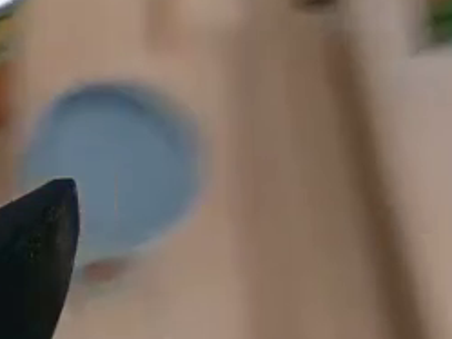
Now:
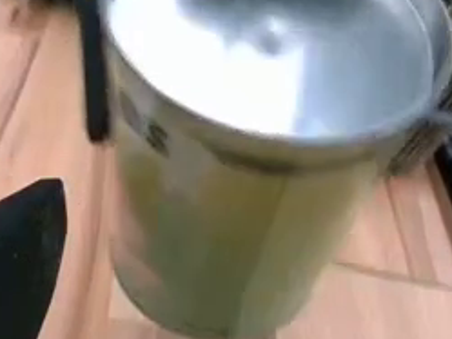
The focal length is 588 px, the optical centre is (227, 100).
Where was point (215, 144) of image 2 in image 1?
moved
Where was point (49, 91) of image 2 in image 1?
out of view
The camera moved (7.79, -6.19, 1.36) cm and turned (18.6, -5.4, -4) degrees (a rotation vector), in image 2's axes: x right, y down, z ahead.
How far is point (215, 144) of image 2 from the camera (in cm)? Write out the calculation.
In image 1: it moved, so can't triangulate
Depth ≈ 10.2 cm
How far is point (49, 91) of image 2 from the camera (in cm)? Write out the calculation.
In image 1: out of view, so can't triangulate
Depth ≈ 46.9 cm
